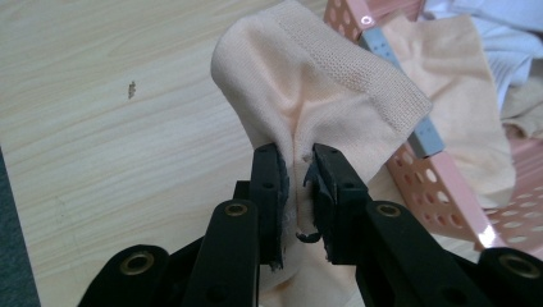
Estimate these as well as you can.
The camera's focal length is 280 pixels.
> Compared to the spot at 183,19, how much farther from the lens is the spot at 18,260? A rough figure will do.
approx. 554mm
> What's the camera depth reading for the spot at 188,238? A rough figure will do.
approx. 215mm
> In this picture, how far from the camera is the spot at 39,147? A rough figure will do.
approx. 226mm
> Depth of the spot at 158,155 from the viewer? A rough figure will do.
approx. 227mm
